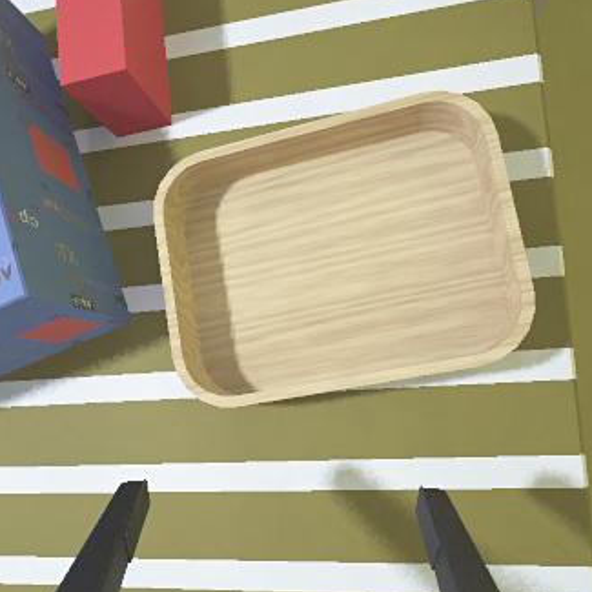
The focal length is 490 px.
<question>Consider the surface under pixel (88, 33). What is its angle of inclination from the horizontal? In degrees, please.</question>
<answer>0 deg</answer>
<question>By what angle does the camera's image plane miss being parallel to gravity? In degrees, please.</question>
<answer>75 deg</answer>
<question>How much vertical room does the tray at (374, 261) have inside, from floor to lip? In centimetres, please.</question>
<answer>2.1 centimeters</answer>
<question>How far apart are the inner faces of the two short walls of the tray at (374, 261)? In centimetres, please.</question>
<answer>12.3 centimeters</answer>
